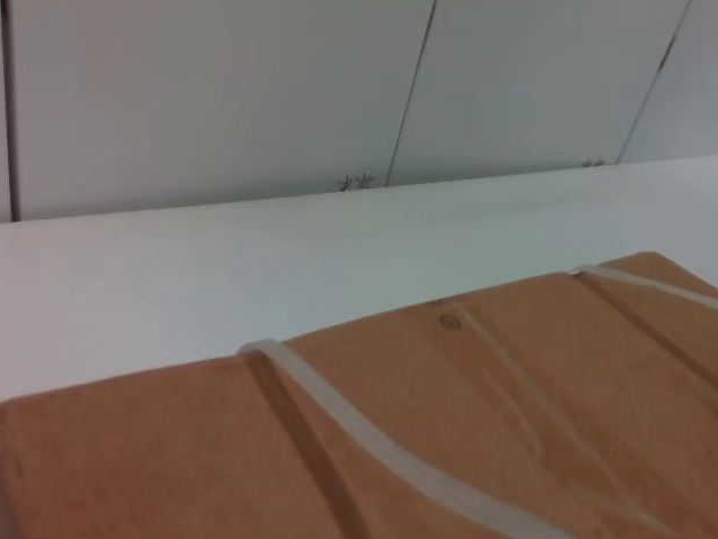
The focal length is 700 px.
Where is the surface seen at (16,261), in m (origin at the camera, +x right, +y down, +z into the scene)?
(-0.213, -0.005, 0.438)

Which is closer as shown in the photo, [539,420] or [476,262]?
[539,420]

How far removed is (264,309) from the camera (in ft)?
1.444

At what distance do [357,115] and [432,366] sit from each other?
0.270 m

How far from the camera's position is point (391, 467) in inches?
13.01

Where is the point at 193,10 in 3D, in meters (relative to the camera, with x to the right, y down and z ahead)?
(-0.111, -0.173, 0.472)

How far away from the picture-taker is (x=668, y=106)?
0.803 m

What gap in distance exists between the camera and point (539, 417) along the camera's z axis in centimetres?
38.5

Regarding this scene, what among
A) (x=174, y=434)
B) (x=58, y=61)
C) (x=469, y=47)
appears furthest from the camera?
(x=469, y=47)

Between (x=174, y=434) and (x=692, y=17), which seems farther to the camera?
(x=692, y=17)

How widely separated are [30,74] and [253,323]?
0.207 metres

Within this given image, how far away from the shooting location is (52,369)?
364 millimetres

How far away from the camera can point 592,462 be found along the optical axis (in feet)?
1.195

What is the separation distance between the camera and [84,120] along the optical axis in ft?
1.543

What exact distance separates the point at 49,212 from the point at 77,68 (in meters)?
0.106

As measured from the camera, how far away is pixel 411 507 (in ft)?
1.025

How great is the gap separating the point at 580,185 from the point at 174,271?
1.466 feet

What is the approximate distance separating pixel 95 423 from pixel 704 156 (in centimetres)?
82.3

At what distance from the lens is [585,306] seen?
19.55 inches

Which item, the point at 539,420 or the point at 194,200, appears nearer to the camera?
the point at 539,420

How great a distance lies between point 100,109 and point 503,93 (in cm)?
37.0

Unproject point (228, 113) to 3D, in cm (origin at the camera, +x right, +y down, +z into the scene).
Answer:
(-9.8, -11.8, 52.7)

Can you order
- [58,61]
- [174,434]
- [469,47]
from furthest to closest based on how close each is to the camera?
[469,47] > [58,61] > [174,434]
